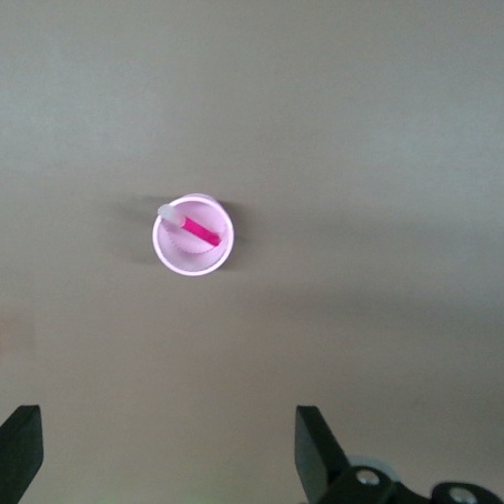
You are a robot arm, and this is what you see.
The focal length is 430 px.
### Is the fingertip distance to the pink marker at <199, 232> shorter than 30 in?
Yes.

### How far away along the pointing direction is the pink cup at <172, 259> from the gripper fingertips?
Something like 0.359 m.

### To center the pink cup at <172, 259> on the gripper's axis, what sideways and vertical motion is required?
It's 0.019 m to the left and 0.045 m up.

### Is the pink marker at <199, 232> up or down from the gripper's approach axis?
Move the gripper up.

